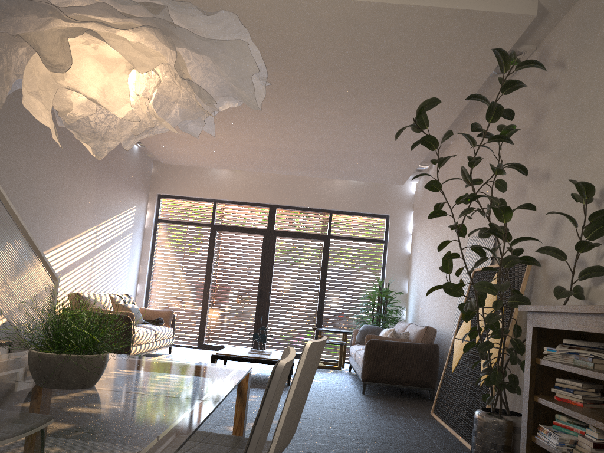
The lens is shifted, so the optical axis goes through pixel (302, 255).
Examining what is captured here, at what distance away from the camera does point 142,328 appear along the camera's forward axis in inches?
291

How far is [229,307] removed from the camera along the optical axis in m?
10.1

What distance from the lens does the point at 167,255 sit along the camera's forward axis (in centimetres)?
1023

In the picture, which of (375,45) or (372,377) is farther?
(372,377)

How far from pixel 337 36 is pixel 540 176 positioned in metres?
2.13

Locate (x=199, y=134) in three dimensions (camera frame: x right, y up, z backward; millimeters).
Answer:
(-414, 487, -2100)

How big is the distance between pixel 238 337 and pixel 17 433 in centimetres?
907

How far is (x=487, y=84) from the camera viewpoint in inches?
219

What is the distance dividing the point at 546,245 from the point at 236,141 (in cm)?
514

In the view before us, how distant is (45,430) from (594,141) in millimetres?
3715

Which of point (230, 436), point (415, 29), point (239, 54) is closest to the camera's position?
point (239, 54)

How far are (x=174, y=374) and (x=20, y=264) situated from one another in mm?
2821

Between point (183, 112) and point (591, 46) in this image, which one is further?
point (591, 46)

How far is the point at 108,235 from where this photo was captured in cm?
838

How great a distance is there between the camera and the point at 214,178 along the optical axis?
10.2 meters

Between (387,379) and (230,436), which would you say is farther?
(387,379)

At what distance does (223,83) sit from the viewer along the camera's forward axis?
1819 mm

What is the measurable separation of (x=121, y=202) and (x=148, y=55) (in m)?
7.60

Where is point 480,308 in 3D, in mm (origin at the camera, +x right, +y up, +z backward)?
(1747, -524, -5114)

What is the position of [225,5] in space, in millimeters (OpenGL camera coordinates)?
(-634, 2061, -4302)

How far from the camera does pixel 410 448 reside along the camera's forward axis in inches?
161

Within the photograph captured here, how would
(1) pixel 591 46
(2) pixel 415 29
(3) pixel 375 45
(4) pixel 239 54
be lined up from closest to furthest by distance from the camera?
(4) pixel 239 54, (1) pixel 591 46, (2) pixel 415 29, (3) pixel 375 45

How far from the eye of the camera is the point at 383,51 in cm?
482
